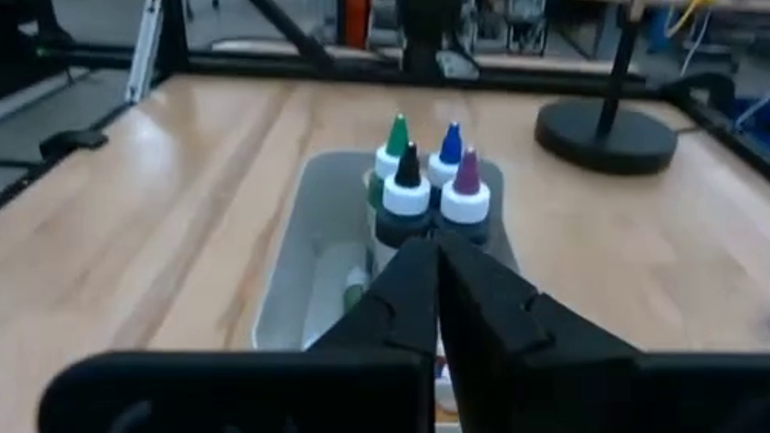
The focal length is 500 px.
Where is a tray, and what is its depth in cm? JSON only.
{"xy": [328, 232], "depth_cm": 38.1}
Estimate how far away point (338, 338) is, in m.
0.061
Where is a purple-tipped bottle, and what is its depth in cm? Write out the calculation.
Pixel: (464, 206)
Edge pixels: (444, 192), (489, 200)
Size in pixels = √((489 − 444)² + (200 − 192)²) = 46 px
Real size ≈ 2.6 cm
Distance = focal length × real size ÷ size in pixels = 500 × 2.6 ÷ 46 = 28.3 cm
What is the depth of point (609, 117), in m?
0.558
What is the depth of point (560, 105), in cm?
61.7
